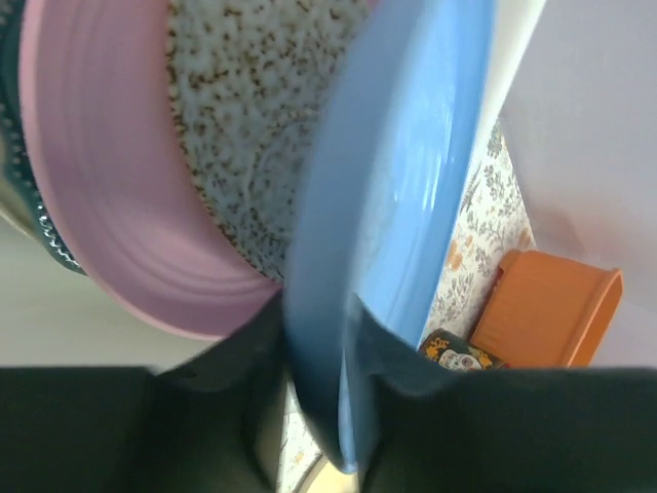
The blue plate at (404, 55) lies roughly 8.9cm from the fingertips.
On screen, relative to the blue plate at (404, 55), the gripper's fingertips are lower.
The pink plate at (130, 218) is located 7.7cm from the end effector's fingertips.
